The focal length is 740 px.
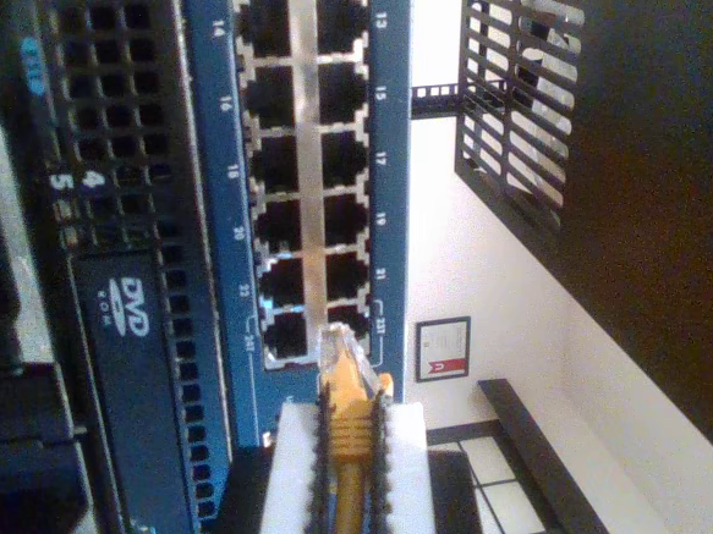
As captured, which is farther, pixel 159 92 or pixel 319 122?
pixel 319 122

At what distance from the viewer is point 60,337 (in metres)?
0.150

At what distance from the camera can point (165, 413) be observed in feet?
0.541

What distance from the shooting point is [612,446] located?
3768 millimetres

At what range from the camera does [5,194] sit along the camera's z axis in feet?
0.438

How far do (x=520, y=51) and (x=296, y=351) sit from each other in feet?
1.177

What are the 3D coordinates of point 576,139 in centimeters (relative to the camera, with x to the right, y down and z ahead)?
(12.0, -7.0, 40.8)

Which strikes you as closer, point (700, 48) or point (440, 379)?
point (700, 48)

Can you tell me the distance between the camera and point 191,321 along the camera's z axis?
156mm

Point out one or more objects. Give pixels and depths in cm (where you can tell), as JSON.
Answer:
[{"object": "yellow-orange cable", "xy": [347, 438]}, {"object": "DVD drive", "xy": [119, 299], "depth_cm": 14.9}]

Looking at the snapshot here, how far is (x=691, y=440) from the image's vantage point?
9.968 feet

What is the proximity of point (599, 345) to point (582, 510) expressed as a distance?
0.869 metres

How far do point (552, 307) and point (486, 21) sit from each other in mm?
3948

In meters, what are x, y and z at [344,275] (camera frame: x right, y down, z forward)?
(-0.003, 0.002, 0.172)

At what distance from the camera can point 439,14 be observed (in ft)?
8.325

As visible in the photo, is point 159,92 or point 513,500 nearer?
point 159,92

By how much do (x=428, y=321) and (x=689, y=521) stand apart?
65.90 inches

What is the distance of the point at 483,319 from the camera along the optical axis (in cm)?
428.9
